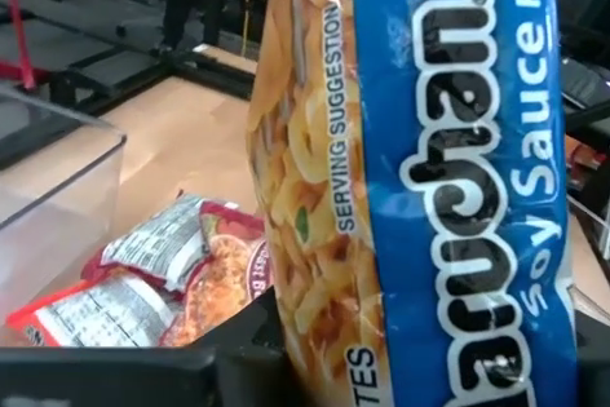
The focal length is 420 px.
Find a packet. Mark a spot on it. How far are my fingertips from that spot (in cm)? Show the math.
Where the fingertips would meet: at (391, 263), depth: about 11.0 cm
Packet: at (109, 313), depth: about 28.4 cm
Ahead = object depth - fingertip depth = 28.4 - 11.0 = 17.4 cm
Right of the fingertips: about -17.7 cm
Down from the fingertips: about 6.5 cm
Total distance = sqrt(ahead^2 + right^2 + down^2) = sqrt(17.4^2 + (-17.7)^2 + 6.5^2) = 25.7 cm
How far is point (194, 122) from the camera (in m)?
0.593
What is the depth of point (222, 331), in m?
0.063
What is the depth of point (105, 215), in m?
0.382
